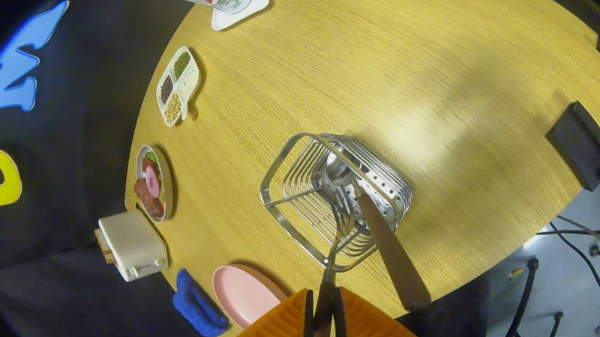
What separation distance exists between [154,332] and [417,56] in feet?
3.83

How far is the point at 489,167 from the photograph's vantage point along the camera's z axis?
0.18 m

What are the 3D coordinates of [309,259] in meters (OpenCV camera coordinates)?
(0.011, 0.141, 0.311)

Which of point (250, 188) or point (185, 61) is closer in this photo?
point (250, 188)

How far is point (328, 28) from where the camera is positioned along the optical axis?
25.8 cm

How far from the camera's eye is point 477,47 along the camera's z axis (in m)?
0.17

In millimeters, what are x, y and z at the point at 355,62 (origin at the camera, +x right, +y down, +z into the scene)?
(58, -138, 247)

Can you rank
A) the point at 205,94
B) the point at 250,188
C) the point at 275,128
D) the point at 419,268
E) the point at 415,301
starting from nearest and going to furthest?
the point at 415,301 < the point at 419,268 < the point at 275,128 < the point at 250,188 < the point at 205,94

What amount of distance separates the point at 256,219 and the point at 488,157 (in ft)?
1.04

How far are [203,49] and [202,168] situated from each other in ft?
0.87

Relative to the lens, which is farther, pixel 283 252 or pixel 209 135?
pixel 209 135

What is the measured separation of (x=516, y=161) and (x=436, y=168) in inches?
3.40

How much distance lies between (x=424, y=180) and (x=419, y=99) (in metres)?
0.09

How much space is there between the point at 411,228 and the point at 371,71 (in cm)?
19.8

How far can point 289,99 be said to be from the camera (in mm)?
300

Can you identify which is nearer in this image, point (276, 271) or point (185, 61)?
point (276, 271)

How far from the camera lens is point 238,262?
1.310 ft

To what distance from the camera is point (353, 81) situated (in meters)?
0.25

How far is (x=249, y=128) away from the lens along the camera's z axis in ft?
1.13

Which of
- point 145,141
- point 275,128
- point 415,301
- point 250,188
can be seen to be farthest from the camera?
point 145,141

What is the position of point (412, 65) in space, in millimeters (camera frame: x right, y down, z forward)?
(112, -126, 214)

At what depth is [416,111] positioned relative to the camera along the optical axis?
220 mm

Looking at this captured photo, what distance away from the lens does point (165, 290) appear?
30.45 inches
